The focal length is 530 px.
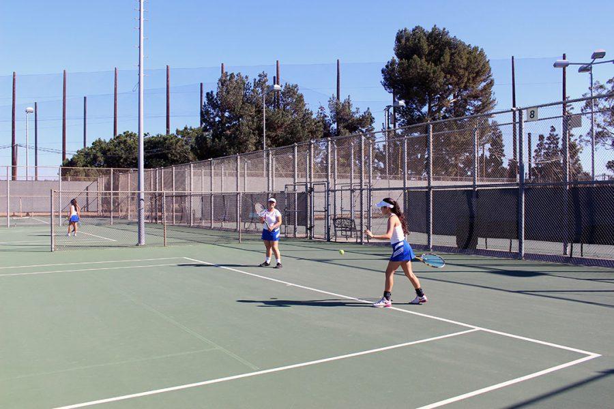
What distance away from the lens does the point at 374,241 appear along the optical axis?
20.3 meters

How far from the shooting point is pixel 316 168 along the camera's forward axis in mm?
26062

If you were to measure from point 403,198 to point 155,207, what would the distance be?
22170 millimetres

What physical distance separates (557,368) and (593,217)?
8.93 meters

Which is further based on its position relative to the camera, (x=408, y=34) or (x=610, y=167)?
(x=408, y=34)

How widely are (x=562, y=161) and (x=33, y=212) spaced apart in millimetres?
43803

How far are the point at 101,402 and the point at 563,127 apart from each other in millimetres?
12841

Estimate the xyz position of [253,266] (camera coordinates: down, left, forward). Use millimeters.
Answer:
(1557, 1336, 13328)

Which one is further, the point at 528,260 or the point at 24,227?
the point at 24,227

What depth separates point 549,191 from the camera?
45.9ft

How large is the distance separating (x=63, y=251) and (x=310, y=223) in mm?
9558

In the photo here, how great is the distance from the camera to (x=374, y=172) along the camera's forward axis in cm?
2328

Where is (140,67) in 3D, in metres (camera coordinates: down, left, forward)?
(-5.02, 6.12, 19.61)

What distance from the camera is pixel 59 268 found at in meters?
13.3

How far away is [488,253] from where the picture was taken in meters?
15.4

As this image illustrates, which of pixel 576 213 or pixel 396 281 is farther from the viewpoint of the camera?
pixel 576 213

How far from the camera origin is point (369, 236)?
7.73 meters

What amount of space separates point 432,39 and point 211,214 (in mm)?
26970

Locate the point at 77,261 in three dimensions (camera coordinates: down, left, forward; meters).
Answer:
(1.59, 6.40, 14.89)

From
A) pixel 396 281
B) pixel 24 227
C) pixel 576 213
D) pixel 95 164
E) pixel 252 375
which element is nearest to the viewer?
pixel 252 375

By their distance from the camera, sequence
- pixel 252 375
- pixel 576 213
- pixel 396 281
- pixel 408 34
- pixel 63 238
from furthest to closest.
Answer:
pixel 408 34, pixel 63 238, pixel 576 213, pixel 396 281, pixel 252 375

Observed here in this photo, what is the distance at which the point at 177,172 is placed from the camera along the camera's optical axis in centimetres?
3381

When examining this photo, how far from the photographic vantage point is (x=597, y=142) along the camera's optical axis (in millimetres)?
14906
